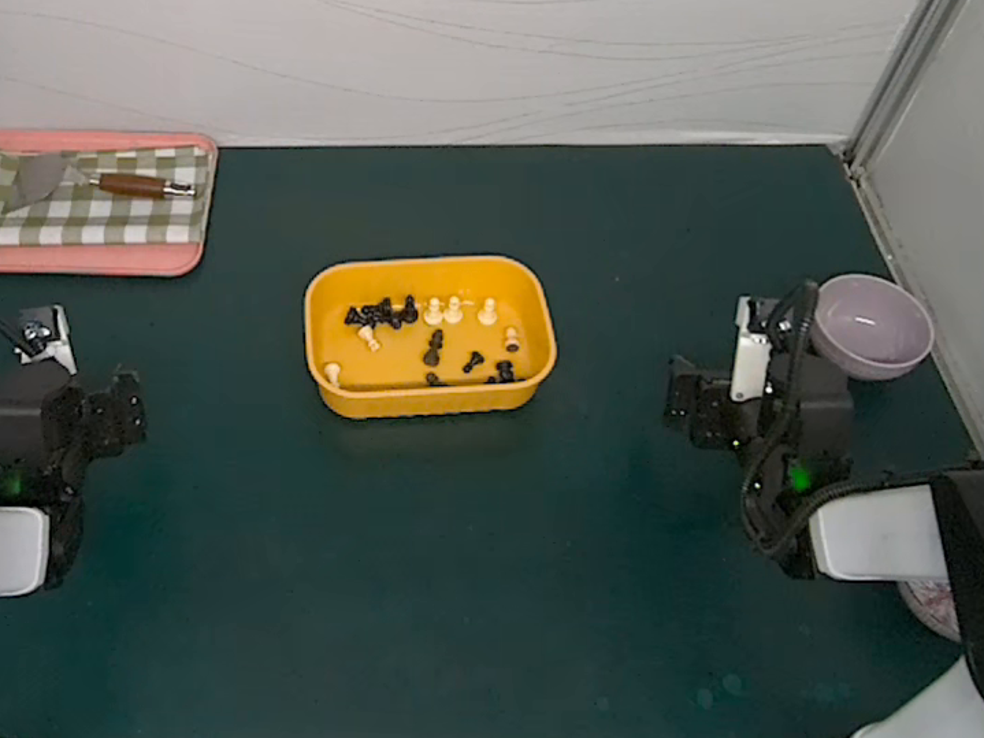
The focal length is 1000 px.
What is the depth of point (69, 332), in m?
0.87
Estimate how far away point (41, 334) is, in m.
0.83
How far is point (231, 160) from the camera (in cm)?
122.9
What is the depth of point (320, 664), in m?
0.85
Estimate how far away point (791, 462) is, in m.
0.75
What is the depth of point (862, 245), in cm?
116.9
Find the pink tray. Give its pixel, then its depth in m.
(145, 259), 1.128 m
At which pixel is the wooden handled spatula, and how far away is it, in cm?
(39, 177), 120.4 cm
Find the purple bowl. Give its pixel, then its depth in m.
(862, 326), 1.049 m
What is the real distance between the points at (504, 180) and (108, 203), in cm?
47.2
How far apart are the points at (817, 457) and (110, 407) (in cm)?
57.3
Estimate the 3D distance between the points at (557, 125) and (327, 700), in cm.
72.8
